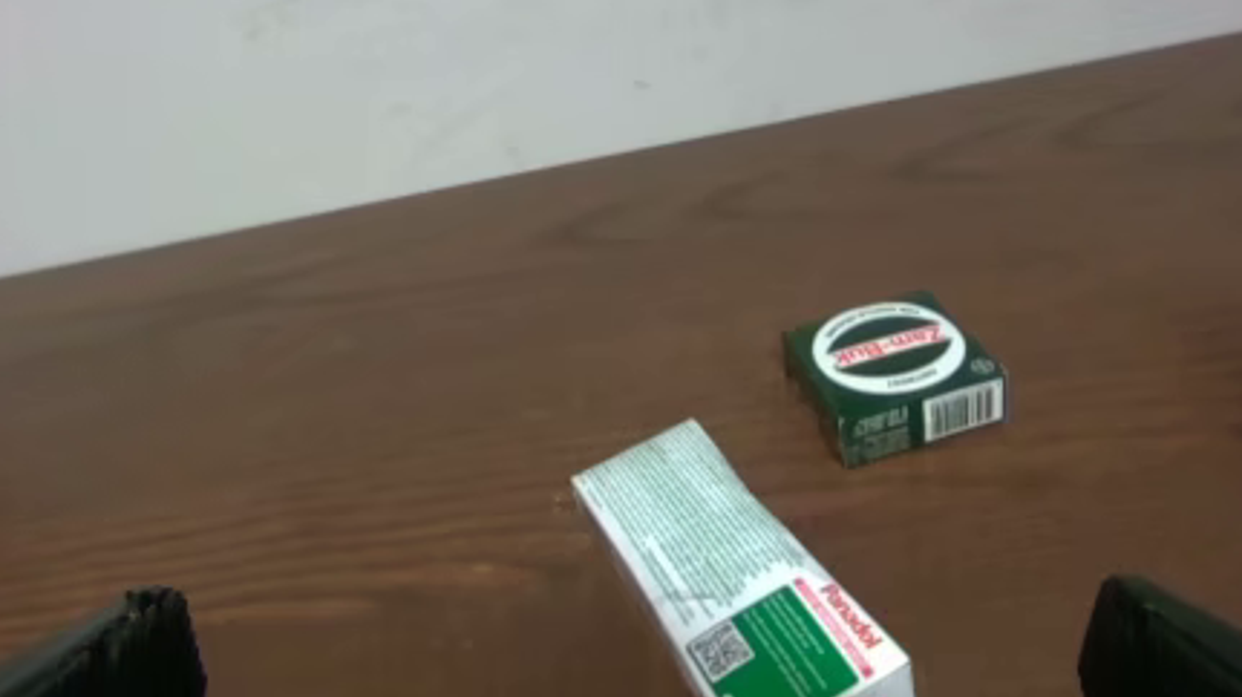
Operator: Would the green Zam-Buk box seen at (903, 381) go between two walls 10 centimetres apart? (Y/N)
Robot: Y
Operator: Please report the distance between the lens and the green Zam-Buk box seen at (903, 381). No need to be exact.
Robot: 34 centimetres or so.
